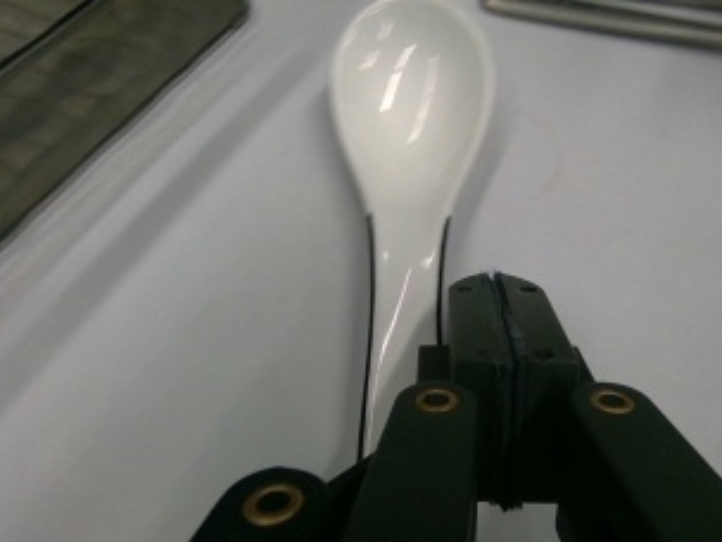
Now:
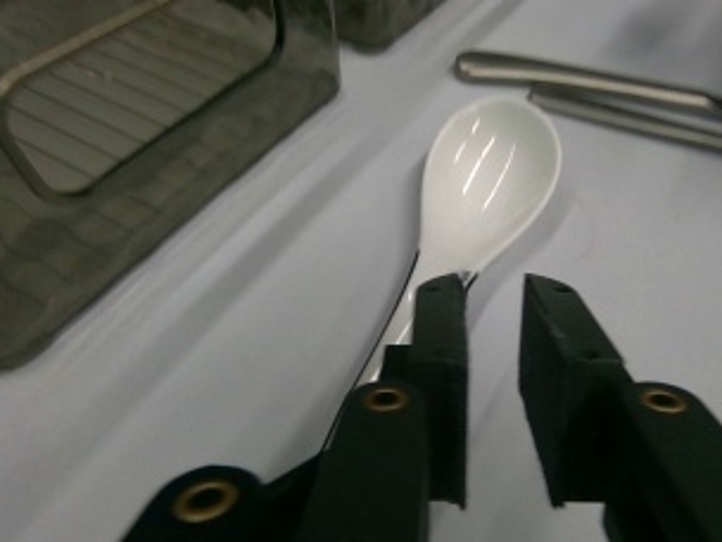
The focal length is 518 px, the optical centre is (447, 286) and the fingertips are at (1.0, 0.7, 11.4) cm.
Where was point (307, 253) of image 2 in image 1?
[213, 213]
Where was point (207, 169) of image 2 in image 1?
[86, 122]
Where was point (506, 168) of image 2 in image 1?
[431, 86]
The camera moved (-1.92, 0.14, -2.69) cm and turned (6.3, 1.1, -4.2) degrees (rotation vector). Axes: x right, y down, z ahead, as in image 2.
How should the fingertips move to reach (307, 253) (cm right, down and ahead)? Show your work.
Same point in image 1: (213, 213)
Lens distortion: small
Without the rotation = (213, 213) rotated by (-6.3, -1.1, 4.2) degrees = (208, 253)
Disparity in x = 208 - 307 = -99 px
Pixels from centre = 208 - 447 = -239 px
Depth = (focal length × move right - pixels from centre × move ahead) / disparity = (518 × (-1.92) - (-239) × (-2.69)) / (-99) = (-994.56 - 642.91) / (-99) = -1637.47 / (-99) = 16.5 cm
Right of the camera = (x - centre x) × depth / focal length = (307 - 447) × 16.5 / 518 = -4.5 cm
Down from the camera = (y - centre y) × depth / focal length = (253 - 286) × 16.5 / 518 = -1.1 cm
Offset = (right, down, depth) - fingertips = (-4.5, -1.1, 16.5) - (1.0, 0.7, 11.4) = (-5.5, -1.8, 5.1) cm
Between the fingers? no
